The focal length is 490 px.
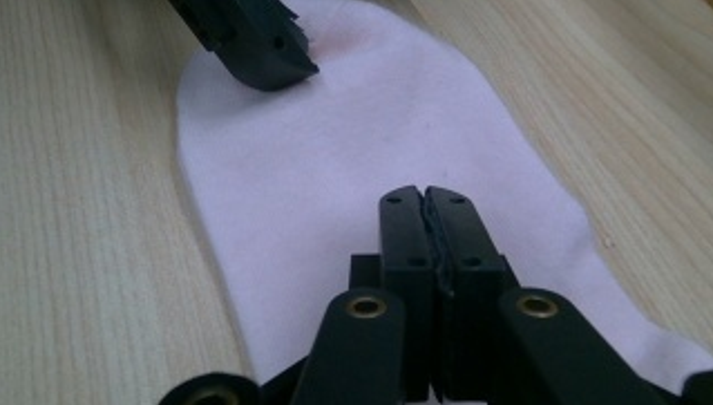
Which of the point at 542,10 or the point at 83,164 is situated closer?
the point at 83,164

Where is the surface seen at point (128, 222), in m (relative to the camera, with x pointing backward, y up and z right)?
(-0.119, -0.005, -0.054)

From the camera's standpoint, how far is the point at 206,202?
0.111 metres

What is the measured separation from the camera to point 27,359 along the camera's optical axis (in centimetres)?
10.3

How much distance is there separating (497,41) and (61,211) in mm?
131

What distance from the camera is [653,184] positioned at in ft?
0.413

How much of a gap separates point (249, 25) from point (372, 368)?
0.086 meters

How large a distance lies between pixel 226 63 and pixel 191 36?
0.044 meters

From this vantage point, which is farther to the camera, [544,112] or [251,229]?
[544,112]

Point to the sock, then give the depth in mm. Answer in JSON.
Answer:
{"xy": [354, 151], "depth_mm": 114}

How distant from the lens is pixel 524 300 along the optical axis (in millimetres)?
65

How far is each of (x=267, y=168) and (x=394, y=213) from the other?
37mm

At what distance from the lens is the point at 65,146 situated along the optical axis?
129 millimetres

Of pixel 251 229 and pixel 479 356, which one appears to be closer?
pixel 479 356

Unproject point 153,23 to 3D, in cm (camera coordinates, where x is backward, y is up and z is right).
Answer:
(-15.2, 5.5, -6.3)

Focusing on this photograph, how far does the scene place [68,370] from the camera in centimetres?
10.2

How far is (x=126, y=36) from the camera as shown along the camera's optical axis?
14.9 cm

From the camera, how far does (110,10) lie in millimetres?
154
